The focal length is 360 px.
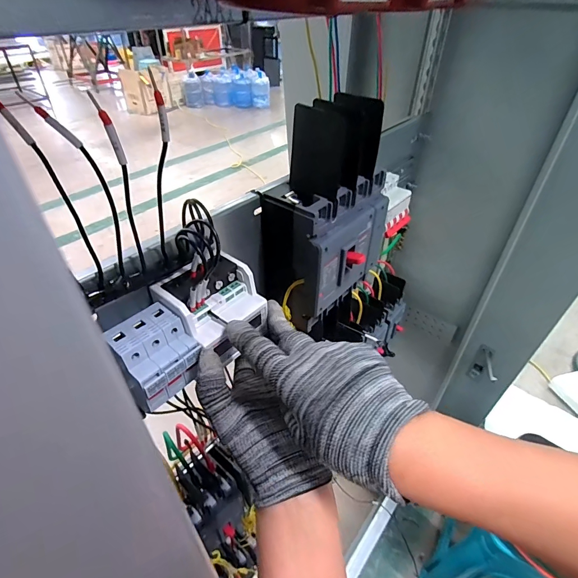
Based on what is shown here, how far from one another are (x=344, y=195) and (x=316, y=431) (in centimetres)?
24.2

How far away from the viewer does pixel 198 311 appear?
30.5 centimetres

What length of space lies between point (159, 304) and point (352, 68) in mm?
612

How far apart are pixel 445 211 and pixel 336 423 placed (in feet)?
1.945

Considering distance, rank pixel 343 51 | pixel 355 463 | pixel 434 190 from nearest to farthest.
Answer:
pixel 355 463 → pixel 343 51 → pixel 434 190

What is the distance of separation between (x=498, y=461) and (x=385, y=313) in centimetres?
50.0

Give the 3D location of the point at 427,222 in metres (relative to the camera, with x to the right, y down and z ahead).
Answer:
(0.284, -0.136, 0.734)

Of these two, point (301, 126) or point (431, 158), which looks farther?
point (431, 158)

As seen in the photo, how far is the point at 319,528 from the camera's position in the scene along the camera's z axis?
264 mm

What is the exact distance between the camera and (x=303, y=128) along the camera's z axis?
34.5 centimetres

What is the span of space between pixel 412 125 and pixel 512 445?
0.515 metres

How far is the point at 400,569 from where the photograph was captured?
112.6 centimetres

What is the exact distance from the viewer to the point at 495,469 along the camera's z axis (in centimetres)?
23.8

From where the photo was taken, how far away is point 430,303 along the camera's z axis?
2.652 feet

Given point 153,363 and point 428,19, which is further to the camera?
point 428,19

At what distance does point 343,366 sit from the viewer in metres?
0.239

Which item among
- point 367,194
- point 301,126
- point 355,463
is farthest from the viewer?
point 367,194

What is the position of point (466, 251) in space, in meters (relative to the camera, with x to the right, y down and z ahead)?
(0.347, -0.074, 0.702)

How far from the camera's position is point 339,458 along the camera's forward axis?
0.225 meters

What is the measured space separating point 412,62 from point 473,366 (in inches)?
28.45

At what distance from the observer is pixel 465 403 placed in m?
1.002

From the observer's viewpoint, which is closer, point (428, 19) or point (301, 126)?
point (301, 126)

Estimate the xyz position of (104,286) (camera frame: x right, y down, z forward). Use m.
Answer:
(-0.138, -0.002, 0.269)
